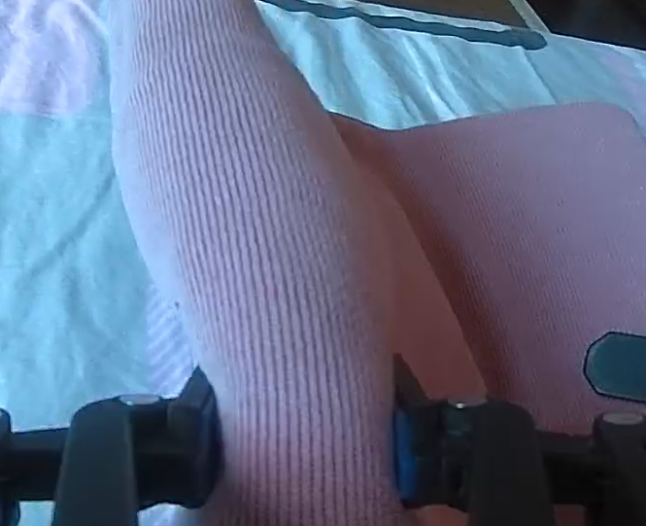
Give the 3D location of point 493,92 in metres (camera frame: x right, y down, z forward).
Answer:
(0.117, -0.115, 0.477)

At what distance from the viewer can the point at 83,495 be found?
0.248 feet

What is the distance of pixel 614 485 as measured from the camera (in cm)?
8.2

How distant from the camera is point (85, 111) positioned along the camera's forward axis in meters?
0.359

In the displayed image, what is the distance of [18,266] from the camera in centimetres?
28.5

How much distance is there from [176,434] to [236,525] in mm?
20

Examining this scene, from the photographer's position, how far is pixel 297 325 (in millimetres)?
128

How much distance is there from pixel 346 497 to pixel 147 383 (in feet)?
0.541

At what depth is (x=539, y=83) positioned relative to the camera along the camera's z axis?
50.1cm

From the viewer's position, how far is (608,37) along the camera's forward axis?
8.845ft

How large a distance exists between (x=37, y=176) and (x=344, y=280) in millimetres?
237

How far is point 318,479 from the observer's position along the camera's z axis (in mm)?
116

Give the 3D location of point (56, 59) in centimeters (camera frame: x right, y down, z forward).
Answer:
(-15.2, -11.4, 38.1)

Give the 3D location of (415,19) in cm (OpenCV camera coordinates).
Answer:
(7.0, -18.1, 51.8)

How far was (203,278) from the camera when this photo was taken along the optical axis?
133 mm
